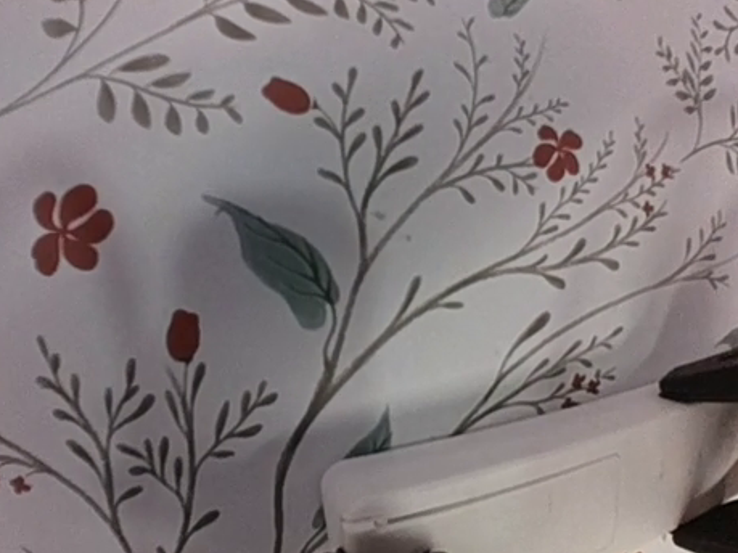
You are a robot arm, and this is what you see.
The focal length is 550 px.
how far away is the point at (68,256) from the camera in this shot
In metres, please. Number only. 0.090
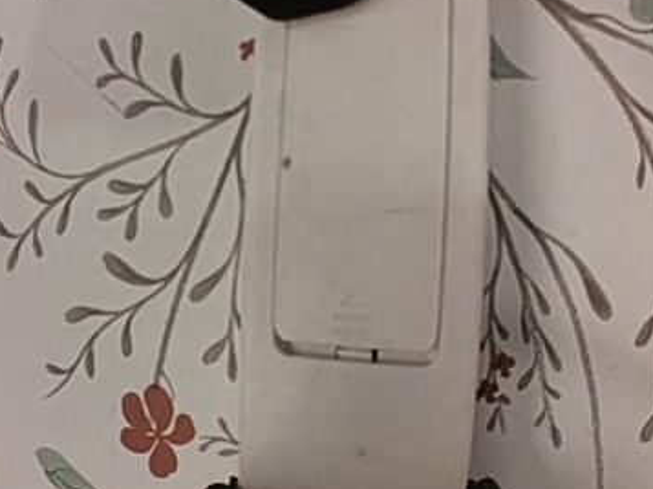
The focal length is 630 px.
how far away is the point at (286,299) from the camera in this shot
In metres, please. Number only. 0.090
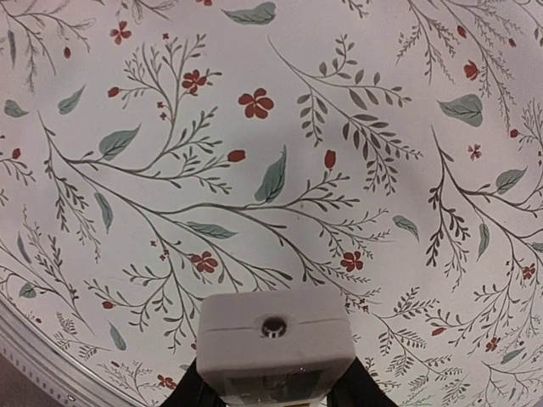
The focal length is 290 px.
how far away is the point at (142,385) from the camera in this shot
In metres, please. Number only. 0.207
